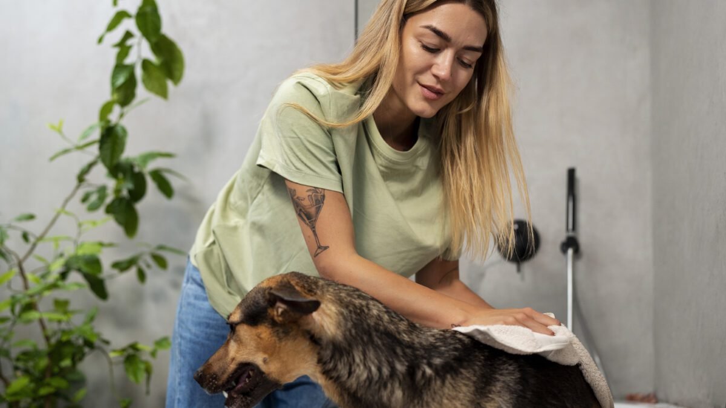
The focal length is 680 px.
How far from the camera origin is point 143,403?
333 cm

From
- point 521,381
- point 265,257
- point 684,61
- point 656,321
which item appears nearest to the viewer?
point 521,381

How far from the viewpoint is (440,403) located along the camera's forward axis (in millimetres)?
1112

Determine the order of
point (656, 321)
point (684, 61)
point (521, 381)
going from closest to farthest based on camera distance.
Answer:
point (521, 381)
point (684, 61)
point (656, 321)

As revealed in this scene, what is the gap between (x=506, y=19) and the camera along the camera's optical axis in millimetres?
2979

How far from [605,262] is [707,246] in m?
0.92

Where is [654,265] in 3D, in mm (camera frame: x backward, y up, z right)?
(-2895, -260, 1240)

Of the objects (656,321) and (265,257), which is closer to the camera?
(265,257)

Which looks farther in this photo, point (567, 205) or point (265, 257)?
point (567, 205)

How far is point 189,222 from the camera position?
10.8 feet

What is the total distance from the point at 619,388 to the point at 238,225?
6.78 ft

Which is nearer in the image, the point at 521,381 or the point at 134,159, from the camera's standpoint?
the point at 521,381

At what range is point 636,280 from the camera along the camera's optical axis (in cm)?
294

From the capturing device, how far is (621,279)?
2.95 m

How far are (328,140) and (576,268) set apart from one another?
189cm

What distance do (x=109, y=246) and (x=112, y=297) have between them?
1.01 ft

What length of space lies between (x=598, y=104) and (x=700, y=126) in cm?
82

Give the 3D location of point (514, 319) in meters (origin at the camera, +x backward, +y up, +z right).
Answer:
(-1.23, -0.21, 0.27)

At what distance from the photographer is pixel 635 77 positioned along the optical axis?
2.90m

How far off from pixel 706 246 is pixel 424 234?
0.99m

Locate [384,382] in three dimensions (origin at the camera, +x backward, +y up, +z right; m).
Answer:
(-1.12, -0.29, 0.04)

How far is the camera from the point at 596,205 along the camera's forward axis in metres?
2.95

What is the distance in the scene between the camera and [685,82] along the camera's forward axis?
92.7 inches
